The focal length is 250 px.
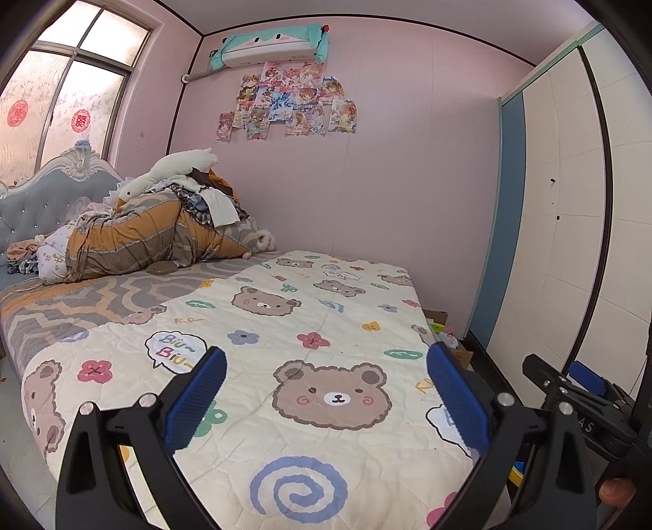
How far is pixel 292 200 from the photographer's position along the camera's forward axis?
1848mm

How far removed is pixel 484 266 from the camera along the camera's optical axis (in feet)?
5.485

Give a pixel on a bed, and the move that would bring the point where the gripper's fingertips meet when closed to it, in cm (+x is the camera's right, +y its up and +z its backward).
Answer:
(326, 326), offset (0.1, -10.8, -58.2)

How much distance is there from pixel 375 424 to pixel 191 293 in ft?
2.422

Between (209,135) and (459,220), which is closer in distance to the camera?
(459,220)

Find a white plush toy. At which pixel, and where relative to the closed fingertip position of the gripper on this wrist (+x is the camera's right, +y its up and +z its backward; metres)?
(179, 165), offset (-0.931, 0.743, -1.149)

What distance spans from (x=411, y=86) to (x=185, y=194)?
180.3 cm

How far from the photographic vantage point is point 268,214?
1.902m

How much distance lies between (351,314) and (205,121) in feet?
7.289

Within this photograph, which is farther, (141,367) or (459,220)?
(459,220)

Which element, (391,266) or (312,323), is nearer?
(312,323)

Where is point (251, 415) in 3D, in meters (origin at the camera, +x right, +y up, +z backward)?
(-0.120, -0.221, -0.345)

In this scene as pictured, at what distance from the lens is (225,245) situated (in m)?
1.373

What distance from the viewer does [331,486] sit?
0.230 meters

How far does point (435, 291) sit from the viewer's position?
1.810 m

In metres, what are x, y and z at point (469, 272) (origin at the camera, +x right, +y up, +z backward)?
(1.114, 0.036, -1.721)

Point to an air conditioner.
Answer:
(271,45)

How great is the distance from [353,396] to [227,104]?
7.852 feet

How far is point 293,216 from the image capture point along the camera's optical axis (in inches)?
73.80

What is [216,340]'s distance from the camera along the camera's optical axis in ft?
1.768
